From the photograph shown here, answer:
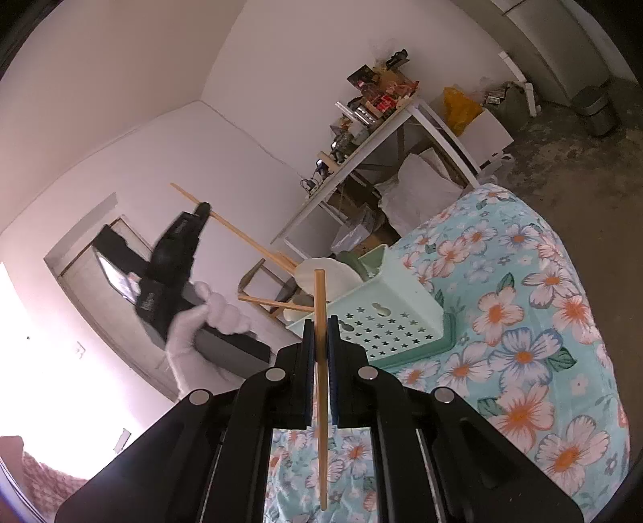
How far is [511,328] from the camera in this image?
18.7 centimetres

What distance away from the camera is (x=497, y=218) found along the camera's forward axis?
0.304 metres

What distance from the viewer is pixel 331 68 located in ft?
5.550

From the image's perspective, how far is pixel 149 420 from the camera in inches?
42.39

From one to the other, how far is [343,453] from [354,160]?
1043 millimetres

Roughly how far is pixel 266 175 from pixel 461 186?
1.921m

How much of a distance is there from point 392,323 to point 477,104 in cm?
189.4

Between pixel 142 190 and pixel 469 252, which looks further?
pixel 142 190

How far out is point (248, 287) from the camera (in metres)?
1.876

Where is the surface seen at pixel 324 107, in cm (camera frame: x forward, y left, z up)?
(199.5, -5.7, 149.2)

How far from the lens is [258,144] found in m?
2.618

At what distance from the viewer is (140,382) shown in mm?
1151

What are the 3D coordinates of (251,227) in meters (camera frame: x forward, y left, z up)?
(2.143, 0.596, 0.339)

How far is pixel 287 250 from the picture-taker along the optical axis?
223.5cm

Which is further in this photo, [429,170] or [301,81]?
[301,81]

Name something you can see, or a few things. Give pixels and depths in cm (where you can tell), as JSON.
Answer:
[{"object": "white spoon", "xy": [330, 270]}, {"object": "mint green utensil basket", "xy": [385, 305], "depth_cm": 25.0}, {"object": "floral tablecloth", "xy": [522, 322], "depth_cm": 17.9}]

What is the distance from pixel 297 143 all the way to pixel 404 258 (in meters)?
2.378
